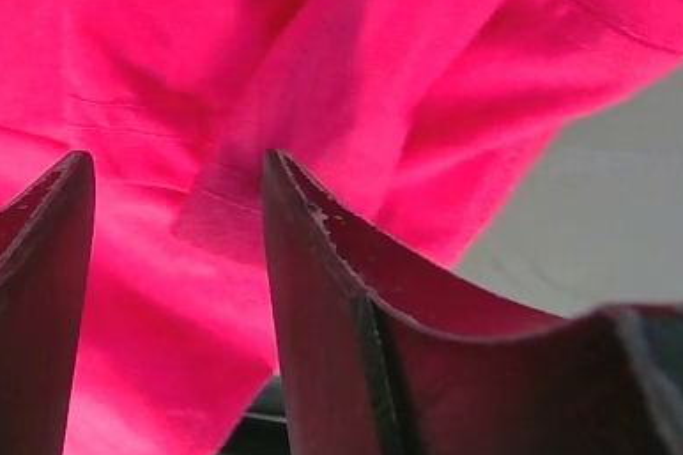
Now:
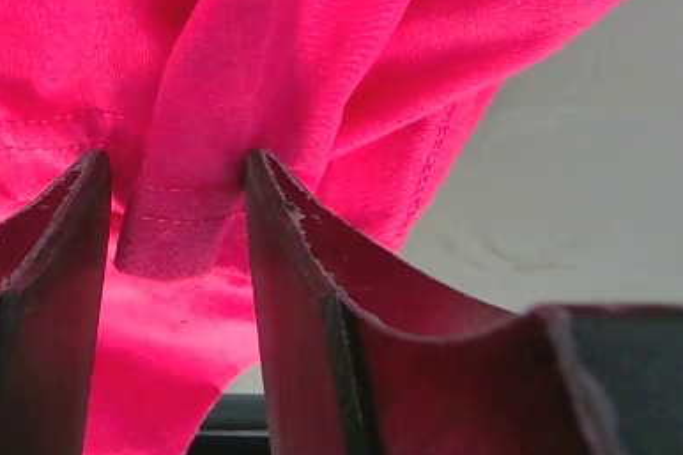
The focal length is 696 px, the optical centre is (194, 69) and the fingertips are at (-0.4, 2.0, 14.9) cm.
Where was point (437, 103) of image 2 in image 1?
[506, 137]
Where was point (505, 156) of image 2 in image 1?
[561, 190]
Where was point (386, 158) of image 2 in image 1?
[456, 181]
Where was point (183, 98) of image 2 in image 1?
[266, 99]
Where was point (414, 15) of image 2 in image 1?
[494, 56]
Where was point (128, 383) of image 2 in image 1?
[194, 350]
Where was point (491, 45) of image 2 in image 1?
[564, 90]
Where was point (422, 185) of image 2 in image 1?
[483, 208]
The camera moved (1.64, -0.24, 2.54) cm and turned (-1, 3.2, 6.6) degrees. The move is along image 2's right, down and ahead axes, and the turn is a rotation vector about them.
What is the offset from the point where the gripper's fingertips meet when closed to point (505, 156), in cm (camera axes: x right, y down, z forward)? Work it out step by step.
Match in image 1: (561, 190)
Lens distortion: small
Corrected for the turn = (561, 190) rotated by (1, -3.2, -6.6) degrees = (522, 135)
Parallax in y = 135 - 156 = -21 px
Pixels from centre = 135 - 69 = 66 px
Depth = (focal length * move down - pixels from centre * move ahead) / parallax = (696 * (-0.24) - 66 * 2.54) / (-21) = (-167.04 - 167.64) / (-21) = -334.68 / (-21) = 15.9 cm
Right of the camera = (x - centre x) * depth / focal length = (505 - 194) * 15.9 / 696 = 7.1 cm
Down from the camera = (y - centre y) * depth / focal length = (156 - 69) * 15.9 / 696 = 2.0 cm
From the fingertips = (right, down, depth) - fingertips = (7.1, 2.0, 15.9) - (-0.4, 2.0, 14.9) = (7.5, 0.0, 1.0) cm
If I closed now, would that point be between the fingertips? no
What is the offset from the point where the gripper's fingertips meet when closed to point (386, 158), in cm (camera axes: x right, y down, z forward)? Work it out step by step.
Match in image 1: (456, 181)
Lens distortion: small
Corrected for the turn = (456, 181) rotated by (1, -3.2, -6.6) degrees = (422, 139)
Parallax in x = 422 - 386 = 36 px
Pixels from centre = 422 - 194 = 228 px
Depth = (focal length * move right - pixels from centre * move ahead) / parallax = (696 * 1.64 - 228 * 2.54) / 36 = (1141.44 - 579.12) / 36 = 562.32 / 36 = 15.6 cm
Right of the camera = (x - centre x) * depth / focal length = (386 - 194) * 15.6 / 696 = 4.3 cm
Down from the camera = (y - centre y) * depth / focal length = (158 - 69) * 15.6 / 696 = 2.0 cm
From the fingertips = (right, down, depth) - fingertips = (4.3, 2.0, 15.6) - (-0.4, 2.0, 14.9) = (4.7, 0.0, 0.7) cm
If I closed now, would that point be between the fingertips? maybe
